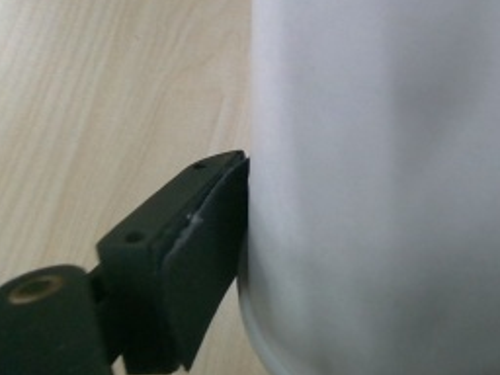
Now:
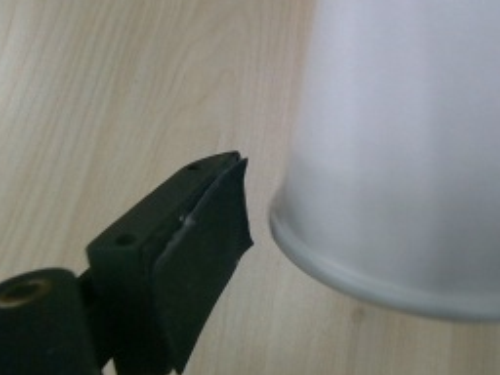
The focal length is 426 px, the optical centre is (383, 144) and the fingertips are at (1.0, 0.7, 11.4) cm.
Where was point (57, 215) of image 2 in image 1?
[51, 175]
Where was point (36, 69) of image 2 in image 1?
[31, 18]
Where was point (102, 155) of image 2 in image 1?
[99, 113]
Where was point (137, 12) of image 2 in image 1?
out of view
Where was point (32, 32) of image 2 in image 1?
out of view
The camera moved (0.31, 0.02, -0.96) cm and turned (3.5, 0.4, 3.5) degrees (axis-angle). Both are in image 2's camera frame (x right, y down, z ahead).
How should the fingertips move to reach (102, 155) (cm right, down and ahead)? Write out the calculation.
Same point in image 1: (99, 113)
Lens distortion: small
Without the rotation = (99, 113) rotated by (-3.5, -0.4, -3.5) degrees = (94, 157)
Shift in x = 94 - 102 = -8 px, too small to triangulate
Depth by eye ≈ 20.9 cm
Right of the camera = (x - centre x) · depth / focal length = (102 - 383) · 20.9 / 426 = -13.8 cm
Down from the camera = (y - centre y) · depth / focal length = (155 - 144) · 20.9 / 426 = 0.5 cm
From the fingertips = (right, down, depth) - fingertips = (-13.8, 0.5, 20.9) - (1.0, 0.7, 11.4) = (-14.8, -0.2, 9.5) cm
Between the fingers? no
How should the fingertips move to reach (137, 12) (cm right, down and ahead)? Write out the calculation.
Same point in image 1: out of view, so can't triangulate
Depth by eye ≈ 22.9 cm
Right of the camera ≈ -13.4 cm
Down from the camera ≈ -7.2 cm
From the fingertips = (right, down, depth) - fingertips = (-13.4, -7.2, 22.9) - (1.0, 0.7, 11.4) = (-14.4, -7.9, 11.5) cm
Between the fingers? no
